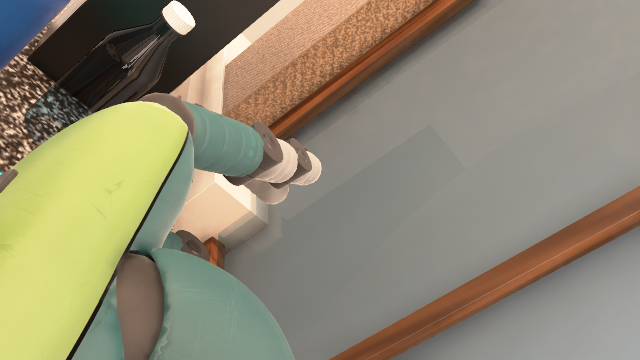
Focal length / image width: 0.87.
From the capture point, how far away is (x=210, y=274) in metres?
0.103

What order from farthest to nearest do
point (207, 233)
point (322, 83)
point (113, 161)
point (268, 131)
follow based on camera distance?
1. point (322, 83)
2. point (207, 233)
3. point (268, 131)
4. point (113, 161)

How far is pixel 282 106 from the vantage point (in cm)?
97.2

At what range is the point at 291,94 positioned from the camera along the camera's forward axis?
960 mm

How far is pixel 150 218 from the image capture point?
106 mm

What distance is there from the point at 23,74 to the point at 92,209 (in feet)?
2.421

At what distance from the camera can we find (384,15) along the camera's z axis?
2.925 feet

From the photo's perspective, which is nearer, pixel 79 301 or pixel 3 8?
pixel 79 301

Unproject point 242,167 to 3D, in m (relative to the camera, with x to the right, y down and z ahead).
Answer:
(-0.024, -0.004, 0.170)

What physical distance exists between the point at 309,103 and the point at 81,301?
2.893 feet

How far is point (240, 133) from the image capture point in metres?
0.164

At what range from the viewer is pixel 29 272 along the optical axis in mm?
81

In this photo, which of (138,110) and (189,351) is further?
(138,110)

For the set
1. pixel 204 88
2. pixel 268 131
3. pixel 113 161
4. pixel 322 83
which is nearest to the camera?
pixel 113 161

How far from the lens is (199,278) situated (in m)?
0.100

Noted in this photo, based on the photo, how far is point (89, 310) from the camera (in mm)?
83

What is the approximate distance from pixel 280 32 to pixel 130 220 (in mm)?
983

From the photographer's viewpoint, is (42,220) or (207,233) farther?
(207,233)

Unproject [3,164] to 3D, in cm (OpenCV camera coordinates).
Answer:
(-34.9, -1.7, 61.6)

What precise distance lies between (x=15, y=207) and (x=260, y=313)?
4.7cm

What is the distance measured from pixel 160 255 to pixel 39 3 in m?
0.460

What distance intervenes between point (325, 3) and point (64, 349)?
3.175 feet

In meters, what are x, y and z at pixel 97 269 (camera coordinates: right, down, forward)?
(-0.035, 0.014, 0.088)
